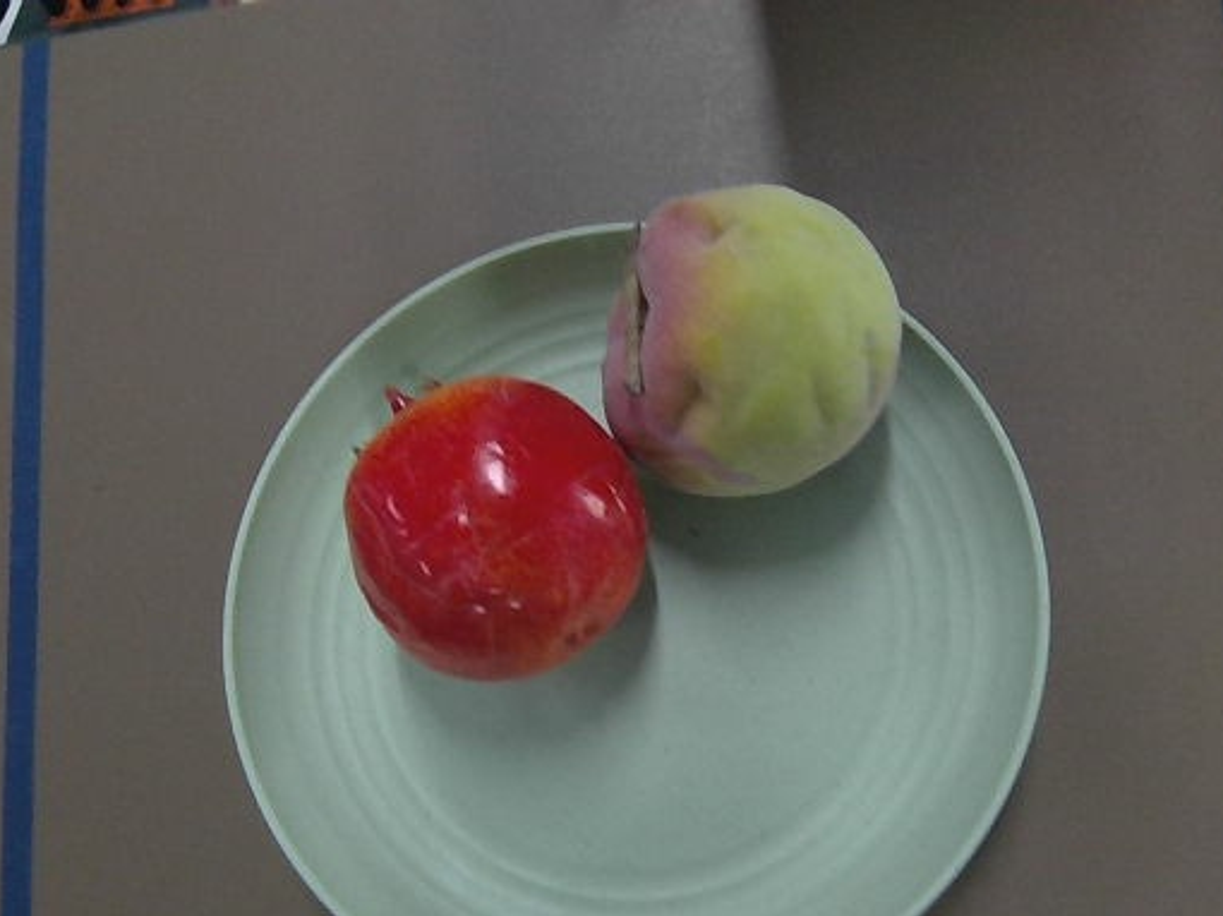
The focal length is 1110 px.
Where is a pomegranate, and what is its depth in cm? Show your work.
Pixel: (497, 526)
Edge pixels: (476, 377), (517, 676)
Size in the image = √((517 - 476)² + (676 - 377)²) = 302 px
Real size ≈ 7.9 cm
Distance from the camera = focal length × real size / size in the image = 1110 × 7.9 / 302 = 29.0 cm
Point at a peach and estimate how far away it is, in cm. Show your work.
Pixel: (756, 336)
Edge pixels: (737, 497), (770, 185)
Size in the image = √((770 - 737)² + (497 - 185)²) = 314 px
Real size ≈ 7.9 cm
Distance from the camera = focal length × real size / size in the image = 1110 × 7.9 / 314 = 27.9 cm
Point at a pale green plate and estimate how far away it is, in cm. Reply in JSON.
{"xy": [708, 840], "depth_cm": 31.4}
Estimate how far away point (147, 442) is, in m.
0.36
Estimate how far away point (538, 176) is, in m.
0.36
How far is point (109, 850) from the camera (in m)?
0.34
